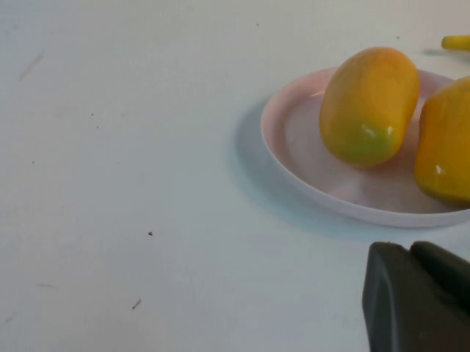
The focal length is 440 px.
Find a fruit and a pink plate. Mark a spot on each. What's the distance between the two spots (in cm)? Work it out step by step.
Fruit: at (372, 92), depth ~ 28.9 cm
Pink plate: at (382, 194), depth ~ 30.6 cm
Gap in the image plane ~ 6.8 cm
Depth gap = 30.6 - 28.9 = 1.7 cm
Straight-line distance = sqrt(gap in the image plane**2 + depth gap**2) = sqrt(6.8**2 + 1.7**2) = 7.0 cm
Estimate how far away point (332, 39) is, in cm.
49.8
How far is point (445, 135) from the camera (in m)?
0.273
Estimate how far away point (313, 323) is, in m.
0.238
